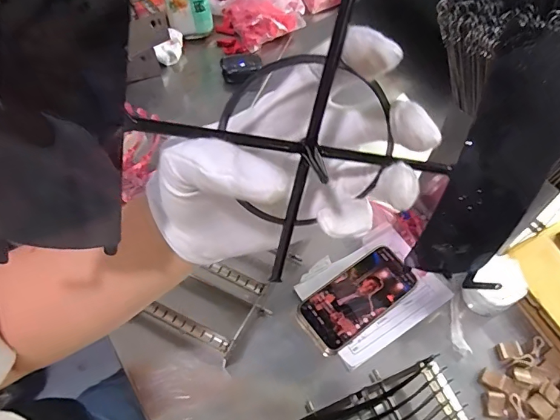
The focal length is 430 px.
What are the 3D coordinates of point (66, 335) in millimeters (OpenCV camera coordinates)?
(-157, 93, 330)

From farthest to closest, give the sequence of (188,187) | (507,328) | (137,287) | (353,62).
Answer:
(507,328) → (137,287) → (188,187) → (353,62)

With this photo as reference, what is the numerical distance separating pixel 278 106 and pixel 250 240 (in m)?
0.08

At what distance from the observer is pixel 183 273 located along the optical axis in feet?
0.98

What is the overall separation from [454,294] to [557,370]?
147 millimetres

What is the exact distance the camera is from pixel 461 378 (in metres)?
0.52

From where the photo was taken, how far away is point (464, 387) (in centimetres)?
52.0

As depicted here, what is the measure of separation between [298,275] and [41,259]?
1.150 feet

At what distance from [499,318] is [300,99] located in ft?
1.66

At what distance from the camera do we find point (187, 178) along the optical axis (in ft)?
0.65

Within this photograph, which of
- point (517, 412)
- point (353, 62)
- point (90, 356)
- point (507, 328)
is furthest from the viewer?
point (90, 356)

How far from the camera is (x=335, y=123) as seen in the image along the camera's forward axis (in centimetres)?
22.3

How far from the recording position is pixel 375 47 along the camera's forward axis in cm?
16.9

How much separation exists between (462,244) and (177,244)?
0.21 metres

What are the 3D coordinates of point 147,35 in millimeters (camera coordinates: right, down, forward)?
(-213, -282, 713)

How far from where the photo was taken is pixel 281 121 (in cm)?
21.4

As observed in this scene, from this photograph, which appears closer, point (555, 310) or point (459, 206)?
point (459, 206)

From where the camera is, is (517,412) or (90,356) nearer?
(517,412)

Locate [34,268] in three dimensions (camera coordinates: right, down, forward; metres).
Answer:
(-0.166, 0.040, 0.306)

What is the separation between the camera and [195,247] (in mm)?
257

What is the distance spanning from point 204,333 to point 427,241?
27.1 cm

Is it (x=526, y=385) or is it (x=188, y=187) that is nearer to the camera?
(x=188, y=187)

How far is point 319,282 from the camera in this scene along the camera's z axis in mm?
567
